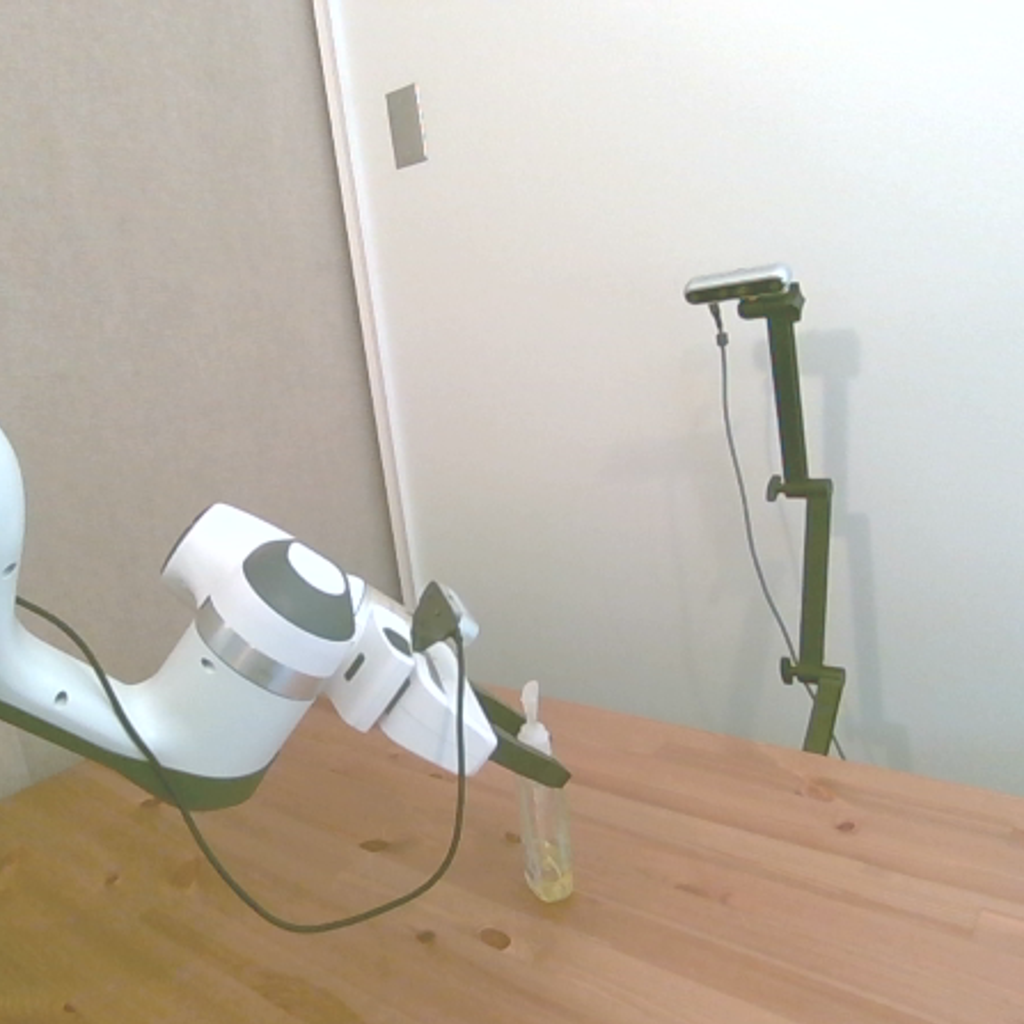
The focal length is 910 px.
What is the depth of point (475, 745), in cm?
63.0
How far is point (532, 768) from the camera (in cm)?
71.5
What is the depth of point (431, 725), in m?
0.625
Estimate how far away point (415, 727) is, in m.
0.625
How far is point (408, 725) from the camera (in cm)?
62.5
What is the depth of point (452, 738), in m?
0.627
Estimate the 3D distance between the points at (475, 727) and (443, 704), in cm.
2.9
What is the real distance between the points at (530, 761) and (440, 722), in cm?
12.1
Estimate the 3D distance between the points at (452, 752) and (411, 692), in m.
0.051
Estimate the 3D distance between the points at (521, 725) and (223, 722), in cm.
29.3
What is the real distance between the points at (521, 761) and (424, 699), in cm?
12.9
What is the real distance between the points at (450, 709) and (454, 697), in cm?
4.5
